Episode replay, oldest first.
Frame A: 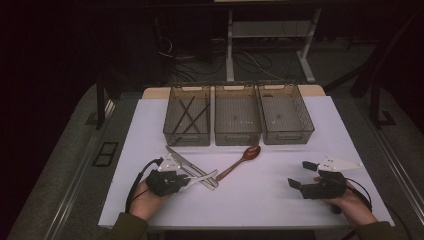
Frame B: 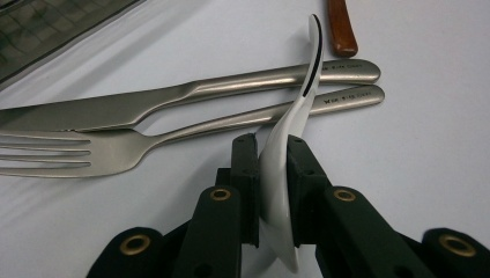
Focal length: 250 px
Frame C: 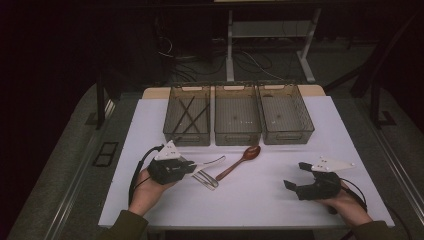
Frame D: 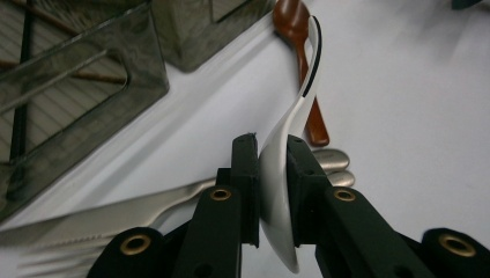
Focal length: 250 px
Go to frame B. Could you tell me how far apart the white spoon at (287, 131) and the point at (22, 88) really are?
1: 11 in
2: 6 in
2: 6 in
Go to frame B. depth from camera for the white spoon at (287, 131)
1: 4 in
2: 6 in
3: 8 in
1: 4 in
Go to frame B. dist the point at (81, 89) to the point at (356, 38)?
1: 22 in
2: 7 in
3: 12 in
2: 7 in
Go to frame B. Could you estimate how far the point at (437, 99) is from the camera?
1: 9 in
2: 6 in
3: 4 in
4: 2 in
2: 6 in
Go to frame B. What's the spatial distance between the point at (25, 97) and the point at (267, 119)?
5 in
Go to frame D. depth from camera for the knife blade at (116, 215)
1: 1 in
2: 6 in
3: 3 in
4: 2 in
2: 6 in
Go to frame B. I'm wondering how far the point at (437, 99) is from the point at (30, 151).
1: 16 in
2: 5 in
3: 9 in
3: 9 in
